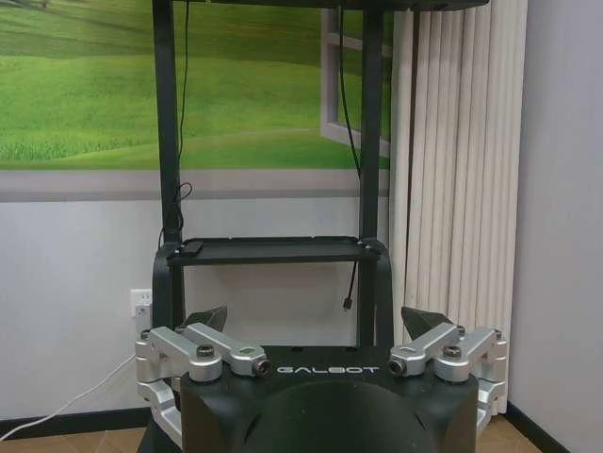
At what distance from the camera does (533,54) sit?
98.2 cm

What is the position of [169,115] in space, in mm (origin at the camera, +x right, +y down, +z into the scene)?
(-305, -272, 875)

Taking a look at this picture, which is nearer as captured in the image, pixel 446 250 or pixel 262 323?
pixel 446 250

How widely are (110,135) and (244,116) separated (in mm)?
358

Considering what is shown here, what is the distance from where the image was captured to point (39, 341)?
3.373 ft

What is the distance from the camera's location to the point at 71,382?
3.470 feet

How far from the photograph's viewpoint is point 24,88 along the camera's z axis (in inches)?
36.52

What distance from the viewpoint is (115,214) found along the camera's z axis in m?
1.008

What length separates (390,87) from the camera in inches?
40.72

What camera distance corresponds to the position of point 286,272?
110.2 centimetres

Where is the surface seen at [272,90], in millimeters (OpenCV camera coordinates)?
(-67, -387, 1019)

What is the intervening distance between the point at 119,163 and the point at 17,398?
733 mm

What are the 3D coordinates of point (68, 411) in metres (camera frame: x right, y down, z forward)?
(-0.667, 0.529, 1.067)

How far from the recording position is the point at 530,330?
1.035 meters

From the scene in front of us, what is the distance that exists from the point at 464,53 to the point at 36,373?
1.461 metres

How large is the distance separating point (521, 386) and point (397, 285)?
49.9 centimetres

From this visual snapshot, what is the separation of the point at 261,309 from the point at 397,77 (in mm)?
752

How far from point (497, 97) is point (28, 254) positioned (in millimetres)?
1324

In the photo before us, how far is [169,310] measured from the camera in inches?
32.20

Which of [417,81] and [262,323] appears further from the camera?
[262,323]

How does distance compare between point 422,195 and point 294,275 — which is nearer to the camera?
point 422,195
